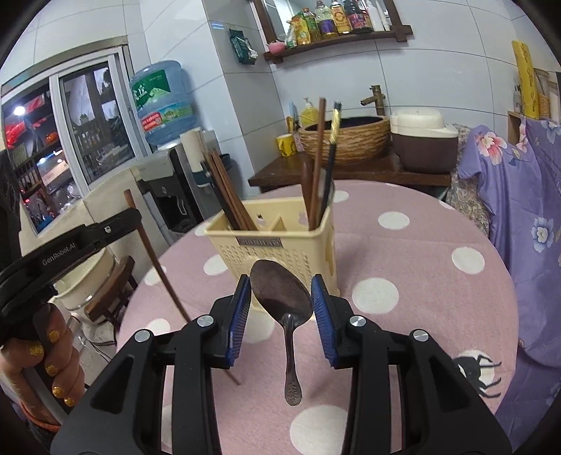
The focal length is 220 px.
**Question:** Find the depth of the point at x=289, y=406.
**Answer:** Depth: 0.181 meters.

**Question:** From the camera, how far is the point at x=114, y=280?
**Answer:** 0.465 meters or so.

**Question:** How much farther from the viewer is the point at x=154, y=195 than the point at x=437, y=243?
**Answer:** 0.637 meters more distance.

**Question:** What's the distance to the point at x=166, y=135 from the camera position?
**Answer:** I'd estimate 0.786 meters.

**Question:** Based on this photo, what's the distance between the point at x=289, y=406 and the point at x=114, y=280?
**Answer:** About 0.561 meters.

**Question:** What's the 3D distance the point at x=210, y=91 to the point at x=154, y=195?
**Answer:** Close to 0.579 meters.

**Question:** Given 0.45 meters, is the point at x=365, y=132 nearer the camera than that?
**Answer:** no

